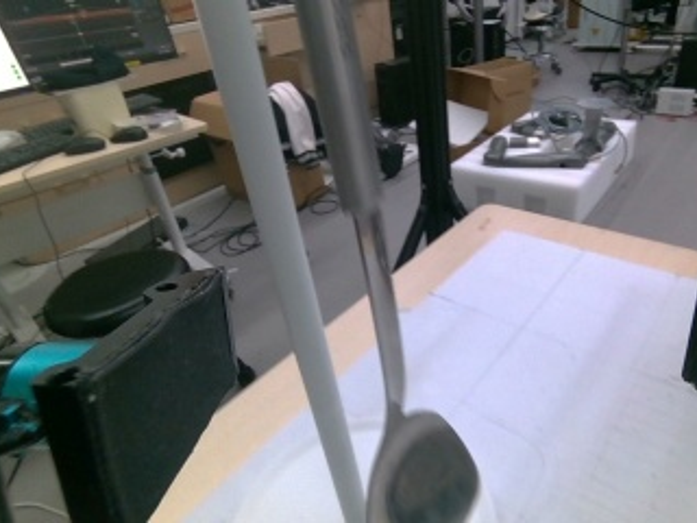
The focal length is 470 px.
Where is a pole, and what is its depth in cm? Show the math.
Location: (277, 251)
Edge pixels: (269, 264), (307, 253)
Span in the image = √((307 − 269)² + (264 − 253)²) = 40 px
Physical span ≈ 1.9 cm
Distance = focal length × physical span ÷ span in the image = 470 × 1.9 ÷ 40 = 22.3 cm
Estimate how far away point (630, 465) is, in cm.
39.7
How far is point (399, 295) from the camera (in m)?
0.632
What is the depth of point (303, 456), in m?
0.419
